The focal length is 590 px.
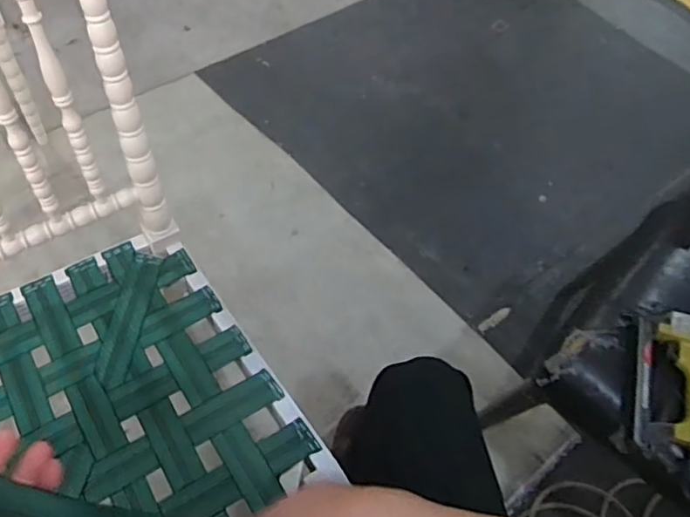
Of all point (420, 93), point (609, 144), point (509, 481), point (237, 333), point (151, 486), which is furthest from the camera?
point (420, 93)

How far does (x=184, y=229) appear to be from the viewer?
1.356 metres

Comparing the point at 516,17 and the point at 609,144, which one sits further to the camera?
the point at 516,17

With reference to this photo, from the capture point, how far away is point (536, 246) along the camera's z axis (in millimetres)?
1453

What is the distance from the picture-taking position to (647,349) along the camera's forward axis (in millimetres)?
820

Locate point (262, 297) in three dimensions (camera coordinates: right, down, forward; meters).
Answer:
(-0.189, 0.087, 1.314)

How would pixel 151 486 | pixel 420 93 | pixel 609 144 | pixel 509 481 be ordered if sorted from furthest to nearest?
1. pixel 420 93
2. pixel 609 144
3. pixel 509 481
4. pixel 151 486

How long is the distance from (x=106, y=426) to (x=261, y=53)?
3.991 feet

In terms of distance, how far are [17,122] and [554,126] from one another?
1449 millimetres

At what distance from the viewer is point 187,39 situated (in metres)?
1.695

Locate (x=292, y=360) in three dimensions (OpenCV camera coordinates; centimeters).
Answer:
(-11.5, 21.5, 125.6)

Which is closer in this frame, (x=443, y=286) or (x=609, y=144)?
(x=443, y=286)

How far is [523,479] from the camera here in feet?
3.899

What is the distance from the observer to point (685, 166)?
155.8 cm

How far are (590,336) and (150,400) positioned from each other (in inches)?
22.94

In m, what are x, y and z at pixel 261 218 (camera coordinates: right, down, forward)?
(-0.203, -0.096, 1.393)

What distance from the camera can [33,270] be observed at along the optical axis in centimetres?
127.1

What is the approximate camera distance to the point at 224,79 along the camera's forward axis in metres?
1.658

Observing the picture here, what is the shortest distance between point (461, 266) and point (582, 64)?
75.7cm

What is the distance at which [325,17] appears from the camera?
1.833m

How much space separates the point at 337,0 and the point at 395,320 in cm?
108.3

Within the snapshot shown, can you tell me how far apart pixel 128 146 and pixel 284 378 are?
2.211 ft

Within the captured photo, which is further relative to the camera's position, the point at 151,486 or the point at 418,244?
the point at 418,244
